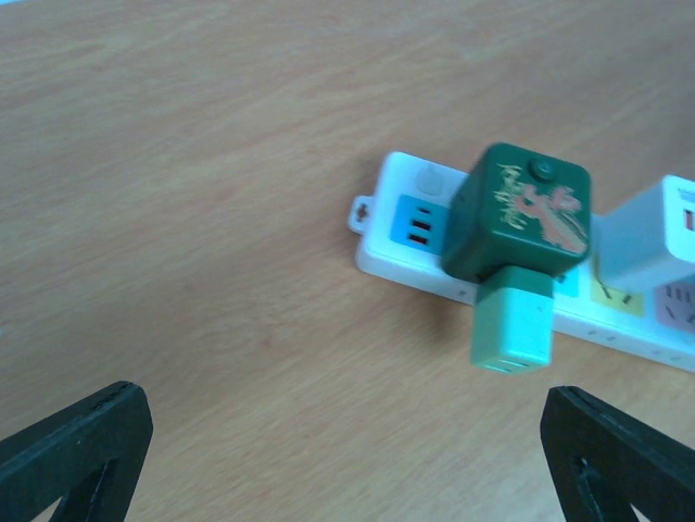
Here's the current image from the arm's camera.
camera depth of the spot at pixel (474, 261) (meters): 0.21
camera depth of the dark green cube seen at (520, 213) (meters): 0.20
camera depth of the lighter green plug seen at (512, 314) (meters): 0.20
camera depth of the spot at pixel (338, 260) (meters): 0.27
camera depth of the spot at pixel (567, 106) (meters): 0.36
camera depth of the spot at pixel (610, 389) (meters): 0.26
